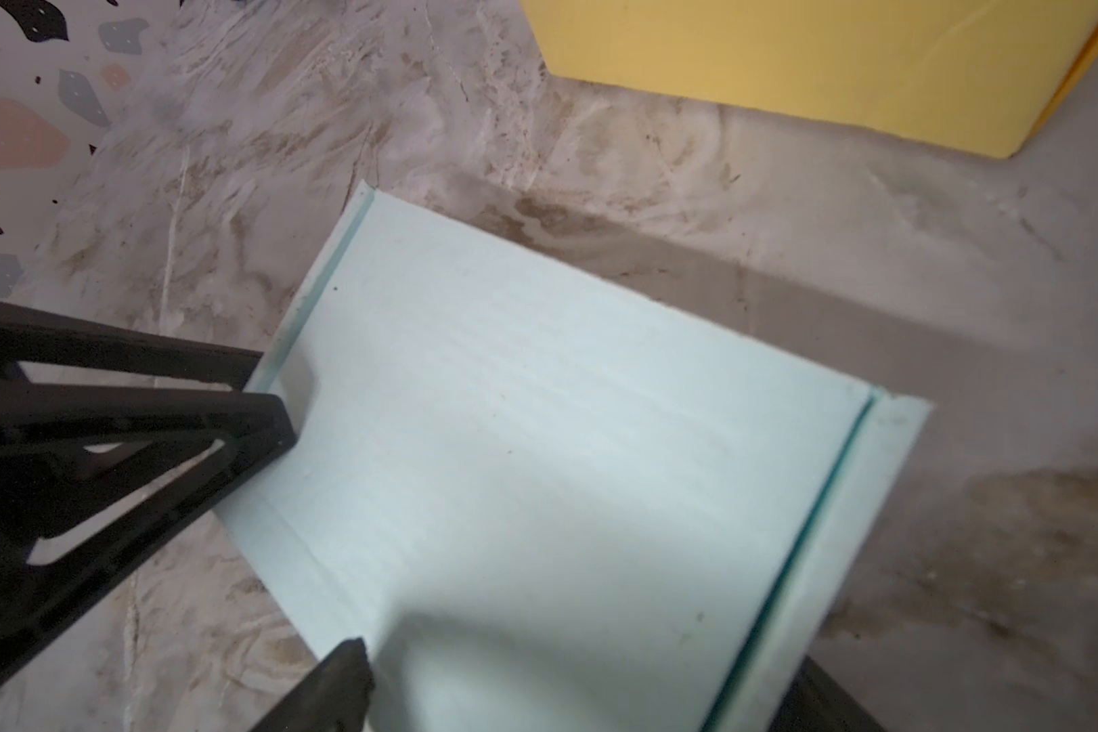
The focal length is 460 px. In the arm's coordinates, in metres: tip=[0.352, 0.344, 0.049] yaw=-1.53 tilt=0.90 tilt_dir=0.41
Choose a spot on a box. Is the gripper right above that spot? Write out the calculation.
Box: pixel (558, 458)
Where the gripper would land: (559, 661)
Gap right in the image ≈ 0.006 m
Gap up in the image ≈ 0.037 m
Image right, in the arm's axes = (cos(yaw), sin(yaw)) = (cos(-1.53), sin(-1.53)) = (0.041, -0.999)
Image up, in the arm's axes = (-sin(yaw), cos(yaw)) = (0.999, 0.041)
Move = gap right × image right + gap up × image up = 0.006 × (0.041, -0.999) + 0.037 × (0.999, 0.041) = (0.037, -0.004) m
Target = tip + move = (0.352, 0.344) + (0.037, -0.004) = (0.389, 0.340) m
Length of the move = √(0.037² + (-0.004)²) = 0.037 m
Lined up (within 0.02 m)? 0.037 ≥ 0.02, so no
